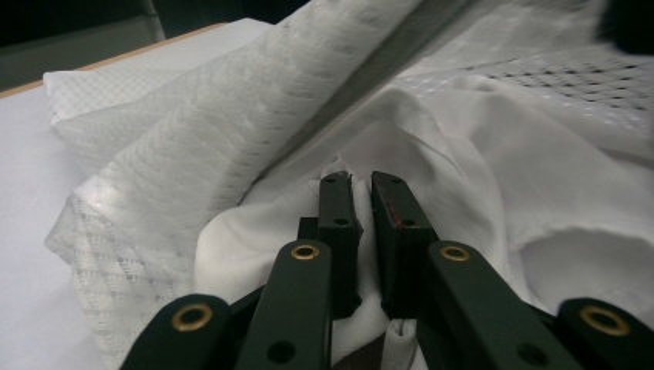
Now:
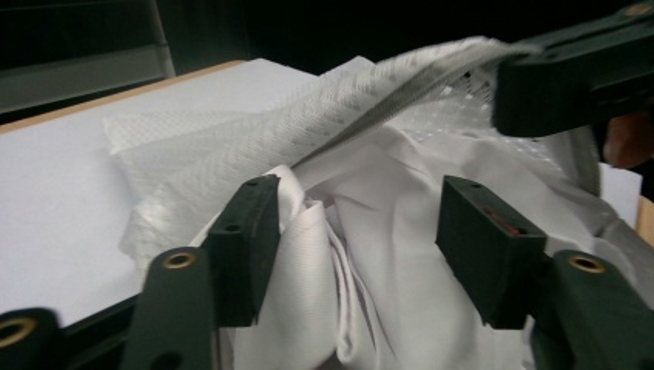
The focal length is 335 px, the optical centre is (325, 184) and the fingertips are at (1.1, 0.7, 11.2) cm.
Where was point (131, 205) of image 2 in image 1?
[73, 188]
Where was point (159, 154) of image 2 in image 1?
[112, 122]
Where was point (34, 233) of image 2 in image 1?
out of view
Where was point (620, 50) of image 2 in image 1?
out of view
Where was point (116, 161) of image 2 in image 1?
[60, 132]
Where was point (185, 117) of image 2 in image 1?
[149, 76]
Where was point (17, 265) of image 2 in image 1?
out of view
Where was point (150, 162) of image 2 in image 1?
[101, 132]
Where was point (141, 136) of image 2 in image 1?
[91, 100]
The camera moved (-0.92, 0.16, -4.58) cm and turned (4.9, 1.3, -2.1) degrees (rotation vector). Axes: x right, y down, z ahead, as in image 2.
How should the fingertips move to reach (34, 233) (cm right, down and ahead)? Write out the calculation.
In image 1: out of view, so can't triangulate
Depth by eye ≈ 22.7 cm
Right of the camera ≈ -19.9 cm
Down from the camera ≈ 3.4 cm
From the fingertips = (right, down, depth) - fingertips = (-19.9, 3.4, 22.7) - (1.1, 0.7, 11.2) = (-21.0, 2.7, 11.5) cm
Would closing now pinch that exact spot? no
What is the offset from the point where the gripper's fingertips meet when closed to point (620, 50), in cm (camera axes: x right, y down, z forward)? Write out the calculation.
In image 1: out of view, so can't triangulate
Depth by eye ≈ 11.8 cm
Right of the camera = (x - centre x) · depth / focal length = (620 - 325) · 11.8 / 335 = 10.4 cm
Down from the camera = (y - centre y) · depth / focal length = (50 - 184) · 11.8 / 335 = -4.7 cm
From the fingertips = (right, down, depth) - fingertips = (10.4, -4.7, 11.8) - (1.1, 0.7, 11.2) = (9.3, -5.4, 0.6) cm
Would closing now pinch that exact spot? no
